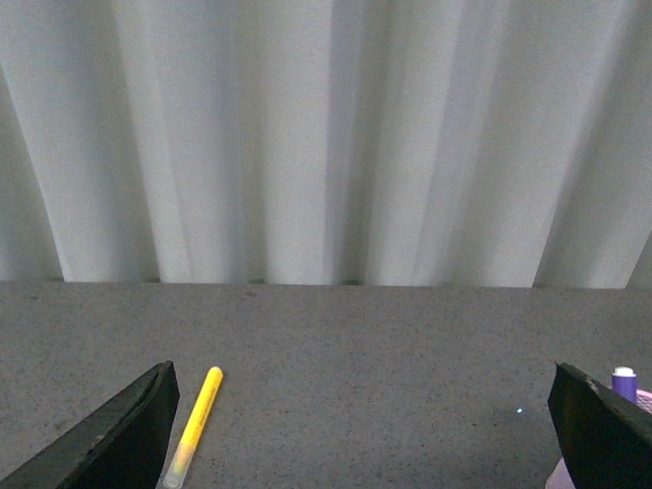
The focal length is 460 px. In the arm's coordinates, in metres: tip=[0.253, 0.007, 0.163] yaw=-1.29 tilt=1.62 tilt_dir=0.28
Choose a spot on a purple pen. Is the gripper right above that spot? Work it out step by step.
Purple pen: pixel (622, 379)
Going straight down, the gripper lands: below the picture
Error right in the picture ≈ 0.222 m
Error up in the picture ≈ 0.188 m
Picture right, in the arm's axes = (cos(yaw), sin(yaw)) = (cos(-1.29), sin(-1.29)) = (0.277, -0.961)
Picture up, in the arm's axes = (-sin(yaw), cos(yaw)) = (0.961, 0.277)
Move = error right × picture right + error up × picture up = 0.222 × (0.277, -0.961) + 0.188 × (0.961, 0.277) = (0.242, -0.161) m
New position = tip + move = (0.253, 0.007) + (0.242, -0.161) = (0.495, -0.154) m
Length of the move = √(0.242² + (-0.161)²) = 0.291 m
Lined up (within 0.02 m)? 0.291 ≥ 0.02, so no
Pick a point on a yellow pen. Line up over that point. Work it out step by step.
Yellow pen: pixel (192, 433)
Going straight down, the gripper lands: below the picture
Error right in the picture ≈ -0.110 m
Error up in the picture ≈ 0.221 m
Picture right, in the arm's axes = (cos(yaw), sin(yaw)) = (cos(-1.29), sin(-1.29)) = (0.277, -0.961)
Picture up, in the arm's axes = (-sin(yaw), cos(yaw)) = (0.961, 0.277)
Move = error right × picture right + error up × picture up = -0.110 × (0.277, -0.961) + 0.221 × (0.961, 0.277) = (0.182, 0.167) m
New position = tip + move = (0.253, 0.007) + (0.182, 0.167) = (0.435, 0.174) m
Length of the move = √(0.182² + 0.167²) = 0.247 m
Already lined up (within 0.02 m)? 0.247 ≥ 0.02, so no
